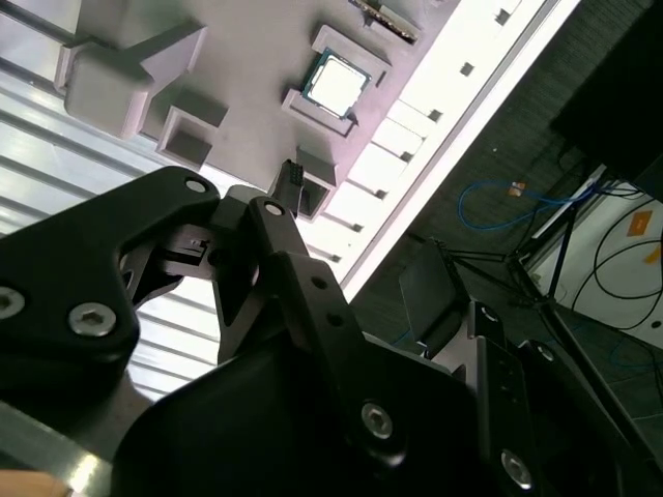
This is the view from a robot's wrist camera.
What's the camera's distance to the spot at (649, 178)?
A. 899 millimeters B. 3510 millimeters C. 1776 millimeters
A. 899 millimeters
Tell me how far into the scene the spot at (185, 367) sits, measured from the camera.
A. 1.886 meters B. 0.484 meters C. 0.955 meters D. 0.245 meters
B. 0.484 meters
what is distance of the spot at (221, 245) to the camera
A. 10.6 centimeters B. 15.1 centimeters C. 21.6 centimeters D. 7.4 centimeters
A. 10.6 centimeters
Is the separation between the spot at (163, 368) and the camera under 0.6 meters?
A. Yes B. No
A. Yes
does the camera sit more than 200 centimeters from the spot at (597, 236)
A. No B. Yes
A. No
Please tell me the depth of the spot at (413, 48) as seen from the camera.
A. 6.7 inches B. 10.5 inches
B. 10.5 inches
